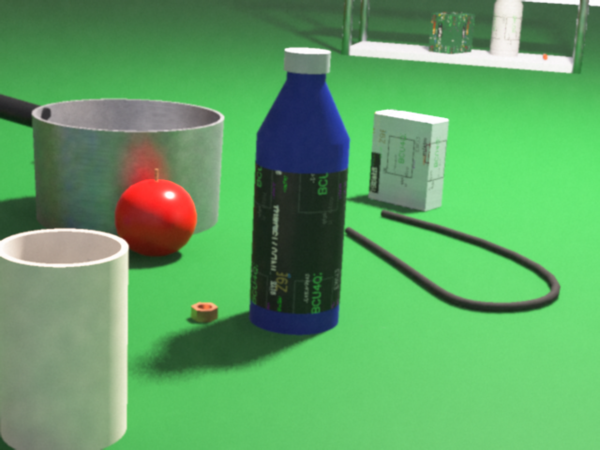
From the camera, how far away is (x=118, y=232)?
0.853 metres

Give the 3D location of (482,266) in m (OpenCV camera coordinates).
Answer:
(0.151, 0.035, 0.885)

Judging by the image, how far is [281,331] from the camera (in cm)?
71.4

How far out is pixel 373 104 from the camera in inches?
67.17

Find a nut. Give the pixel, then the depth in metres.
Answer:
(204, 312), 0.726 metres

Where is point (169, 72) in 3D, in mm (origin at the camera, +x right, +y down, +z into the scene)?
(-240, -279, 1951)

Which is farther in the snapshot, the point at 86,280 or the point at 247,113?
the point at 247,113

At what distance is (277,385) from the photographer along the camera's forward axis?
2.076ft

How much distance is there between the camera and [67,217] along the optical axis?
90.8 cm

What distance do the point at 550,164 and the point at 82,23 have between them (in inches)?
69.88

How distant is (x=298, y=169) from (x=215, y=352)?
129mm

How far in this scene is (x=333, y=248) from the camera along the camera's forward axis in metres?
0.709

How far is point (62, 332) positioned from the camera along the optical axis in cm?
51.8

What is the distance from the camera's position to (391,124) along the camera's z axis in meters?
1.059

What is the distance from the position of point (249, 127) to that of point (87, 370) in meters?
0.944

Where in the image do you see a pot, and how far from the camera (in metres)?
(118, 159), 0.882 metres

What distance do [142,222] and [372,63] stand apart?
1490mm

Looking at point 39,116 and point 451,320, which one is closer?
point 451,320

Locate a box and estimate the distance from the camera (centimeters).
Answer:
(408,159), 105.4 centimeters

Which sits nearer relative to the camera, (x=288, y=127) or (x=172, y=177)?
(x=288, y=127)
